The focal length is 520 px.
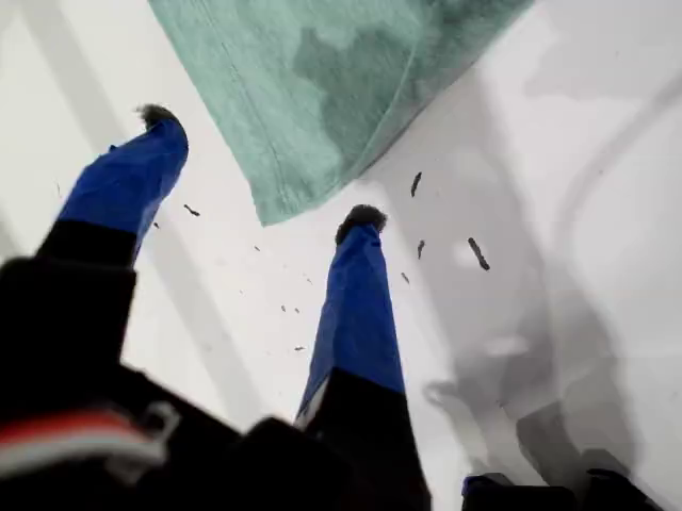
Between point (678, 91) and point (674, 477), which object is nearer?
point (678, 91)

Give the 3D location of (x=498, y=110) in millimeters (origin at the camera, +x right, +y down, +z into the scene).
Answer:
(61, -55, 198)

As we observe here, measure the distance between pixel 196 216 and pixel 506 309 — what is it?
6.63 inches

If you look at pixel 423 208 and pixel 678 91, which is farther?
pixel 423 208

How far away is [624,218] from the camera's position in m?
0.193

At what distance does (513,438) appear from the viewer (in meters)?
0.251

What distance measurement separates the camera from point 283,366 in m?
0.303

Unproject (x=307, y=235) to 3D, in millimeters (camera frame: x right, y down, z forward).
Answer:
(-15, -10, 260)

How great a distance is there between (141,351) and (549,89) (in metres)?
0.295

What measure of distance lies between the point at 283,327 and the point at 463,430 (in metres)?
0.108

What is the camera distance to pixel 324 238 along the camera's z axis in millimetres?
256

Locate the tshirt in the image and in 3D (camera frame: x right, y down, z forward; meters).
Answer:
(319, 75), at (-0.008, -0.078, 0.224)

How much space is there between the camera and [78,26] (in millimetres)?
270

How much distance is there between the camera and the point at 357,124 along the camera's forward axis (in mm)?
225

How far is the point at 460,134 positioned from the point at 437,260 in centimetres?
5.7

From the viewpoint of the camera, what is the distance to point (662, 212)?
0.187 meters

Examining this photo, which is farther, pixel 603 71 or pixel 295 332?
pixel 295 332

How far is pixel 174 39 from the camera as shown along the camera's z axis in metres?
0.249
